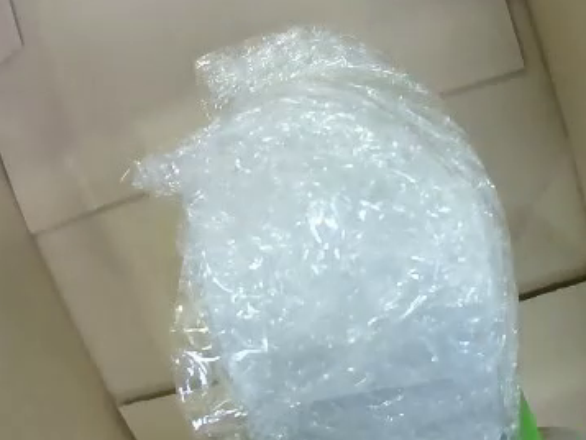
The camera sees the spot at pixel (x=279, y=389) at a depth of 0.103 m.
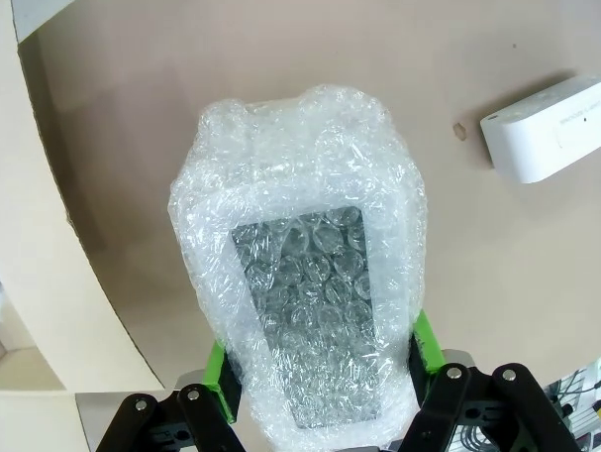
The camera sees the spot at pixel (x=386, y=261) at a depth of 0.105 m.
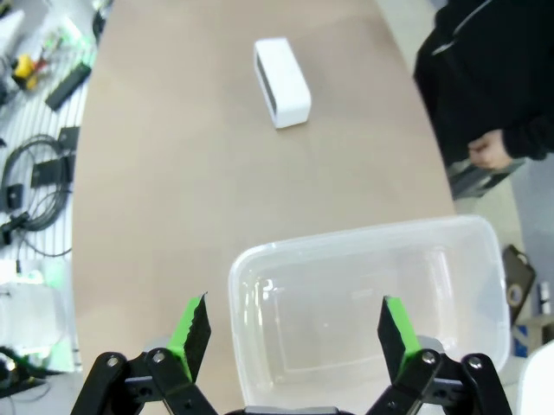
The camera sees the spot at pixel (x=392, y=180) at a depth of 0.445 m.
